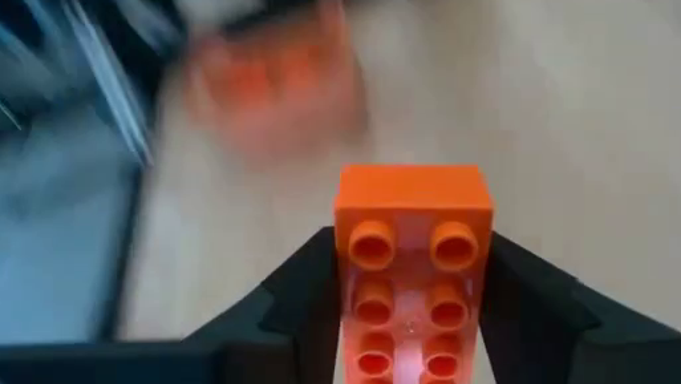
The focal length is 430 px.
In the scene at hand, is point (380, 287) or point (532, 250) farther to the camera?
point (532, 250)

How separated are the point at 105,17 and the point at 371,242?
0.495 m

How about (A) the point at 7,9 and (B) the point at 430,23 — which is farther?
(A) the point at 7,9

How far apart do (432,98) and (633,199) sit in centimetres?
15.8

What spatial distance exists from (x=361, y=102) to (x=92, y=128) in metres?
0.358

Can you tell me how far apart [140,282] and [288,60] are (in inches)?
8.81

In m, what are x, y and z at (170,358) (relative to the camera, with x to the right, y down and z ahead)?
(-0.013, 0.013, 0.034)

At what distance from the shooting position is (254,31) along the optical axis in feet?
1.577

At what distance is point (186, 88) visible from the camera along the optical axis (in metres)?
0.475

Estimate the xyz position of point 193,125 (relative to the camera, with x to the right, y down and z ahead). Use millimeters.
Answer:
(-147, -67, 436)

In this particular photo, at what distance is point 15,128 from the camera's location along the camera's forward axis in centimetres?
57.0

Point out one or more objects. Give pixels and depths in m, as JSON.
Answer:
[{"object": "clamped orange block", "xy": [410, 277], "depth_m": 0.088}]

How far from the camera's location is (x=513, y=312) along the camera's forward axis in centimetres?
7.9

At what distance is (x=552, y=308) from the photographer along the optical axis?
6.5cm

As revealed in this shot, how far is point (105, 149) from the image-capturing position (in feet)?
1.590

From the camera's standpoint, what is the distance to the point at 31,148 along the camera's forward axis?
1.864ft

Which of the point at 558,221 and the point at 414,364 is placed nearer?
the point at 414,364

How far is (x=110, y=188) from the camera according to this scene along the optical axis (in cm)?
43.8
